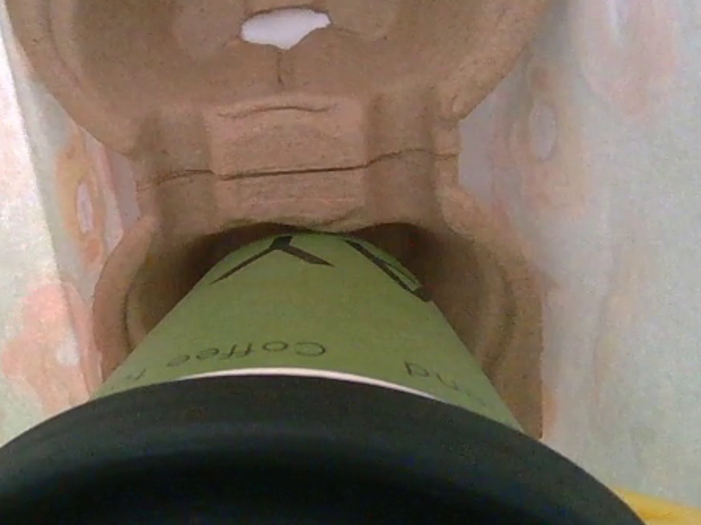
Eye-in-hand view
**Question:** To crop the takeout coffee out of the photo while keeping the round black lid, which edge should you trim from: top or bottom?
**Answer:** top

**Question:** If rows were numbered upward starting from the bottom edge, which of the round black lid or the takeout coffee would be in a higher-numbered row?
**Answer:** the takeout coffee

